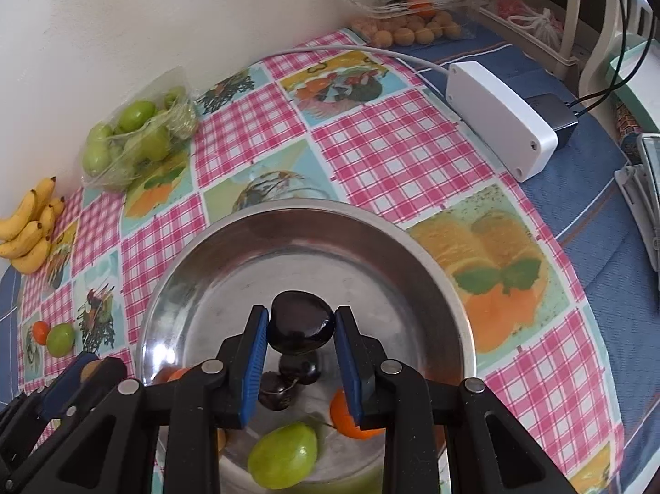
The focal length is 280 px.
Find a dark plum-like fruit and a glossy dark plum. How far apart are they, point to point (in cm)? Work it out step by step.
Dark plum-like fruit: at (275, 395), depth ~ 15.6 cm
Glossy dark plum: at (301, 320), depth ~ 11.3 cm
Difference across the image ~ 6.5 cm
Depth difference = 15.6 - 11.3 = 4.3 cm
Distance = sqrt(difference across the image**2 + depth difference**2) = sqrt(6.5**2 + 4.3**2) = 7.8 cm
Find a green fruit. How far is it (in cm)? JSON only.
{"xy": [283, 457], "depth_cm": 12.8}
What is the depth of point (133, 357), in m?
0.226
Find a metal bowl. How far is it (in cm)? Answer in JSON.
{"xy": [332, 250], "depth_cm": 20.2}
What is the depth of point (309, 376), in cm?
15.8
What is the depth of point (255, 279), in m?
0.217
